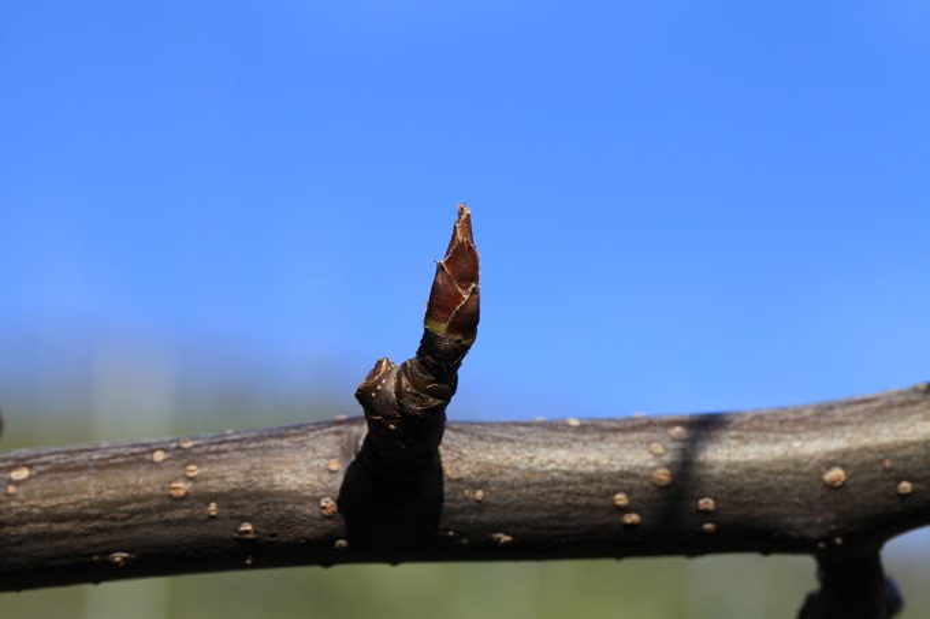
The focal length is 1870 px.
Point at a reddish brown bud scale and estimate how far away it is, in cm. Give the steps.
Position in the image: (456, 286)
Edges: (452, 338), (464, 205)
Size in pixels = sqrt((464 - 452)^2 + (338 - 205)^2) = 134 px
Actual size: about 1.1 cm
Distance from the camera = focal length * actual size / size in pixels = 1870 * 1.1 / 134 = 15.4 cm
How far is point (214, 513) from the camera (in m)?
0.178
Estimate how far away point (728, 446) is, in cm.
18.7
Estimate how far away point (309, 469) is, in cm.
18.0
